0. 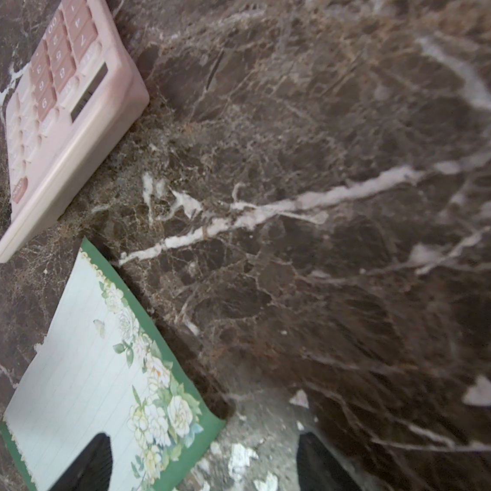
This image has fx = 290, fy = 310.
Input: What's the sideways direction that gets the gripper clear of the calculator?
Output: right
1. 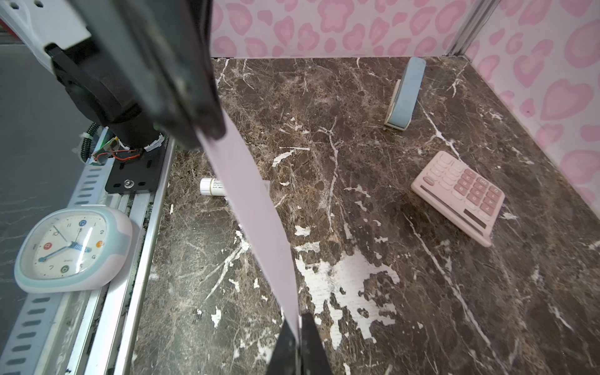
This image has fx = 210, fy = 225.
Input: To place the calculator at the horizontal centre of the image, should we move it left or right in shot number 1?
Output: left
